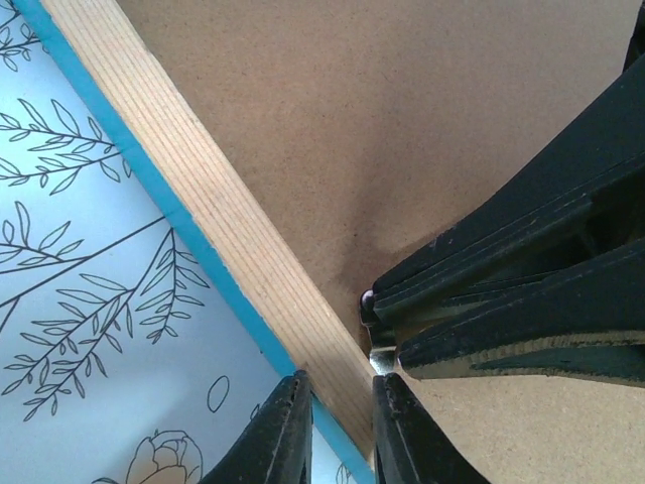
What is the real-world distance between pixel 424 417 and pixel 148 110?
0.269ft

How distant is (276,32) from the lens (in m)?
0.122

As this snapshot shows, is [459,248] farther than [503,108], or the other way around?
[503,108]

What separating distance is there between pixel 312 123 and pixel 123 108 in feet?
0.159

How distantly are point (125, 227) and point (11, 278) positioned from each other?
0.025 m

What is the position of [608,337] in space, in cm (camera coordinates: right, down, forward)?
(4.8, 1.6, 7.2)

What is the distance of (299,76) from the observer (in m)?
0.122

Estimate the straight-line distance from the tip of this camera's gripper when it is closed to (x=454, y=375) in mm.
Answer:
27

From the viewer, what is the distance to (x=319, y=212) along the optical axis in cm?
11.5

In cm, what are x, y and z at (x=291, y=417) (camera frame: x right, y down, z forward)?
(-0.5, 2.9, 7.3)

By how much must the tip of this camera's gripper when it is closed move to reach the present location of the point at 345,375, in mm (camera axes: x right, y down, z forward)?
(1, -5, 1)

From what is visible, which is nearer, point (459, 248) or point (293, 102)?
point (459, 248)

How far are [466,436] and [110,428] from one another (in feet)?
0.292

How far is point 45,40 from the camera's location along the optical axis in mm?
104

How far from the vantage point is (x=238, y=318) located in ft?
0.360

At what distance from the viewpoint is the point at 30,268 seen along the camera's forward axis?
9.6 cm

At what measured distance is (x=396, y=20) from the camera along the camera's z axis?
14.1cm

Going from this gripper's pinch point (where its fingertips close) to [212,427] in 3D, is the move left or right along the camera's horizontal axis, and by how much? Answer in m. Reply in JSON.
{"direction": "left", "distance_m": 0.030}

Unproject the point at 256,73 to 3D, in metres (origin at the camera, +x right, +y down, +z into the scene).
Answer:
(-0.018, -0.045, 0.117)

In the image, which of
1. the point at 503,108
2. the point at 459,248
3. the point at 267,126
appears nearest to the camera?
the point at 459,248

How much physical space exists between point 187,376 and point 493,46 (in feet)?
0.485

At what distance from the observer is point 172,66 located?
10.8 centimetres

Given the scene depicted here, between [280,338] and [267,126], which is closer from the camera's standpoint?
[280,338]

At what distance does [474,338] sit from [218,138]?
76 millimetres

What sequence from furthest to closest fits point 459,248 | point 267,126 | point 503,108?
point 503,108 > point 267,126 > point 459,248

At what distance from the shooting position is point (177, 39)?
110 millimetres

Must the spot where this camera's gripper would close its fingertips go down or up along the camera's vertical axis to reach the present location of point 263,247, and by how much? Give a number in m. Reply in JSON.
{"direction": "up", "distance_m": 0.033}
